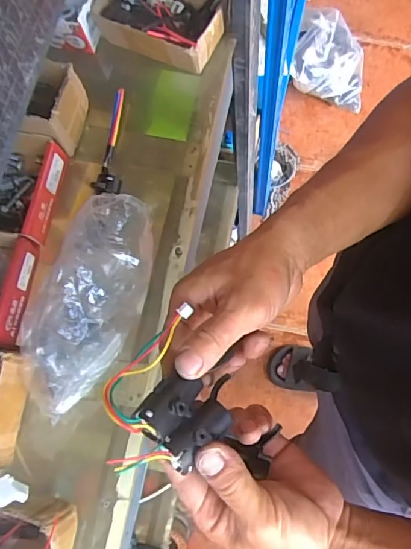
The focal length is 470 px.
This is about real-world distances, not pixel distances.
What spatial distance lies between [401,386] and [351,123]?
1.175 m

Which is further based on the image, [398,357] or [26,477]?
[26,477]

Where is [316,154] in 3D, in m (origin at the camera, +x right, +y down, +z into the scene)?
(0.328, -0.354, 1.344)

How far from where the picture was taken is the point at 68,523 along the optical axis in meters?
0.420

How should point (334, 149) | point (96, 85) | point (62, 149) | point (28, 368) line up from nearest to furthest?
point (28, 368) → point (62, 149) → point (96, 85) → point (334, 149)

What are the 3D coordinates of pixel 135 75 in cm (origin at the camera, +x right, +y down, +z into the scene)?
(-11.3, -33.2, 78.4)

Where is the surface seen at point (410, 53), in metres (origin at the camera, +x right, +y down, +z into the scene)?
(0.631, -0.682, 1.368)

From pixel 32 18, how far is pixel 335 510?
316 mm

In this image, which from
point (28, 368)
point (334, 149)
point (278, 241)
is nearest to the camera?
point (278, 241)

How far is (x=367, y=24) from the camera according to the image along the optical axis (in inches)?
54.97

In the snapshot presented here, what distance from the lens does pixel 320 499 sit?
310 millimetres

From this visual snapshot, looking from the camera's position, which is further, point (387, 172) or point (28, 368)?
point (28, 368)

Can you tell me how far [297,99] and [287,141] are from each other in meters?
0.131

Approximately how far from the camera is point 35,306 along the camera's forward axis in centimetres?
45.5

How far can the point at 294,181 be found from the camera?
52.40 inches

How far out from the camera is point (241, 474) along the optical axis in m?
0.288

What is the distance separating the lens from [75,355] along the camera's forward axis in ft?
1.575

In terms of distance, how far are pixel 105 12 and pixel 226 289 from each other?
0.413m

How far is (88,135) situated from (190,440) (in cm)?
38.4

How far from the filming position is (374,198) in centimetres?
34.1

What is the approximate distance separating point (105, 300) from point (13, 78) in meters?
0.248

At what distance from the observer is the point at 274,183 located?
1.313 metres
